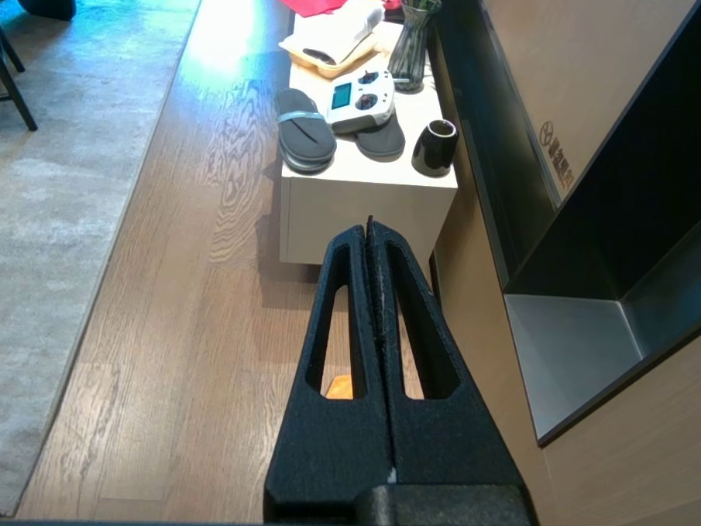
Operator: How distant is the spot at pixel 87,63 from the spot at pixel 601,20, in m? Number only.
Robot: 1.841
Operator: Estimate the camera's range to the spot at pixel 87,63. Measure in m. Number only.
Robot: 1.848
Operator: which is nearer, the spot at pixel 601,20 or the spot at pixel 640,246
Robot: spot at pixel 601,20
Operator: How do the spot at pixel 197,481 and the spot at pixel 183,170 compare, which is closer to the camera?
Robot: spot at pixel 197,481
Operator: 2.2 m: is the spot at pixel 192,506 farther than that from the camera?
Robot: no
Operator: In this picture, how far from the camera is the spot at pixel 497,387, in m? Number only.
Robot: 0.928
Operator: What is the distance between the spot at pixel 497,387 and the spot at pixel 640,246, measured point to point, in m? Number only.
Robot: 0.353
